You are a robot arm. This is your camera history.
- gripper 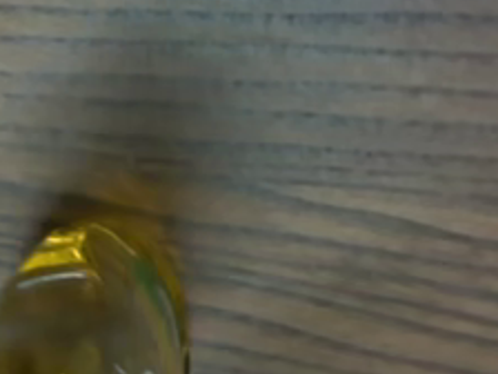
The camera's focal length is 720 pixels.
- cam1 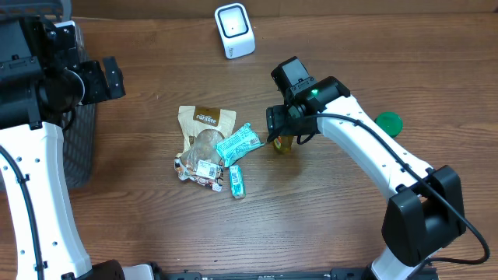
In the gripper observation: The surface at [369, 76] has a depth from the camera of 20 cm.
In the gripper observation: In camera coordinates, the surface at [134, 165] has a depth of 19 cm.
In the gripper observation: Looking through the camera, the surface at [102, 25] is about 19 cm away.
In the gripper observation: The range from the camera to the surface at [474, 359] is 21 cm.
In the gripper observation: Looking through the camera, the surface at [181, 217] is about 20 cm away.
